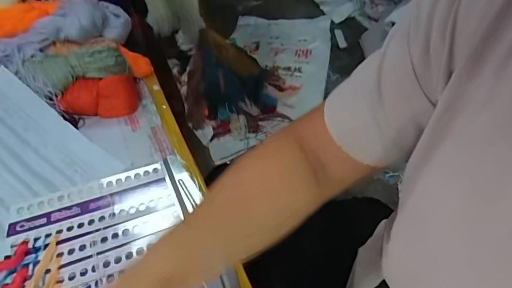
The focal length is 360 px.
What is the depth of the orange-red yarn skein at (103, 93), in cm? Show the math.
Edges: (58, 101), (139, 94)
True size: about 14.5 cm
Size in the image = sqrt((139 - 58)^2 + (101 - 94)^2) = 81 px
Depth = focal length * true size / size in the image = 360 * 14.5 / 81 = 64.4 cm
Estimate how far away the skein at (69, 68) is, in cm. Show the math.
Edges: (28, 78), (120, 50)
True size: about 17.0 cm
Size in the image = sqrt((120 - 28)^2 + (78 - 50)^2) = 96 px
Depth = focal length * true size / size in the image = 360 * 17.0 / 96 = 63.8 cm
